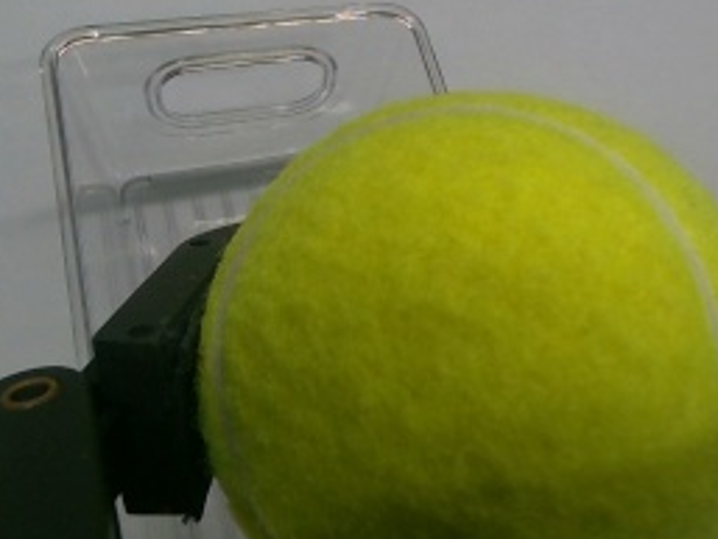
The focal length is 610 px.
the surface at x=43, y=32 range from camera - 24.9 centimeters
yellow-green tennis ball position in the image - x=487, y=347
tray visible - true
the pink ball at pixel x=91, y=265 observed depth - not in view
